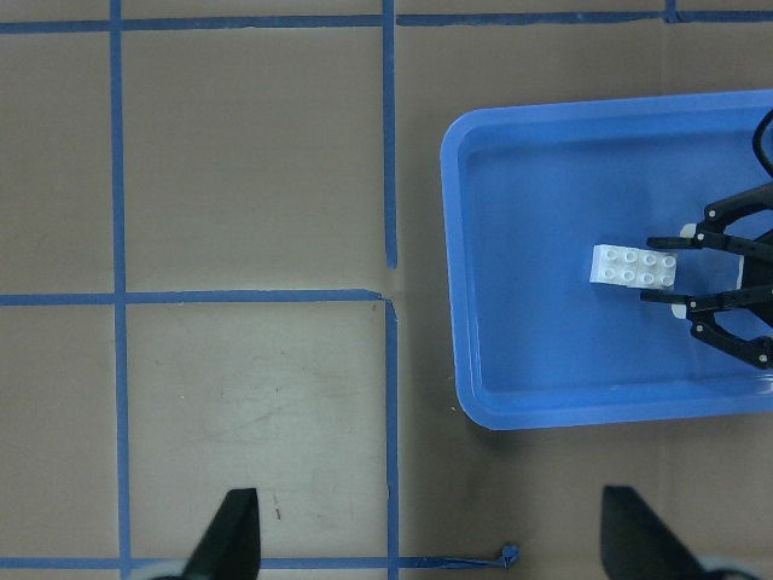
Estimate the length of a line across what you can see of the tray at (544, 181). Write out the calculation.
True size ≈ 25.9 cm
Edges: (605, 101), (626, 421)
Size in pixels = √((626 - 605)² + (421 - 101)²) = 321 px
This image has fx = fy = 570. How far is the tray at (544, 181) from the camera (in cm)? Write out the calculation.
Depth = focal length · true size / size in pixels = 570 · 25.9 / 321 = 46.0 cm
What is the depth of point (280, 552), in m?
0.499
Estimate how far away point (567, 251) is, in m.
0.482
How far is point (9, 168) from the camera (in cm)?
47.6
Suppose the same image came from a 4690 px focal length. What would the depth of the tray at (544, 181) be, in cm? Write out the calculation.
Depth = focal length · true size / size in pixels = 4690 · 25.9 / 321 = 378.4 cm
